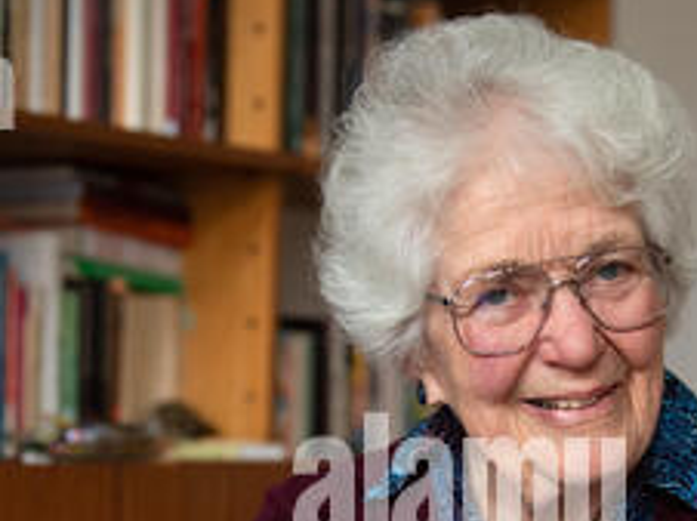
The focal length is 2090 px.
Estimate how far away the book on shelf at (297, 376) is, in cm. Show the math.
Opposite edges: (291, 317), (291, 451)
True size ~ 20.6 cm
Apparent size = 451 - 317 = 134 px
Distance = focal length * true size / apparent size = 2090 * 20.6 / 134 = 321.3 cm
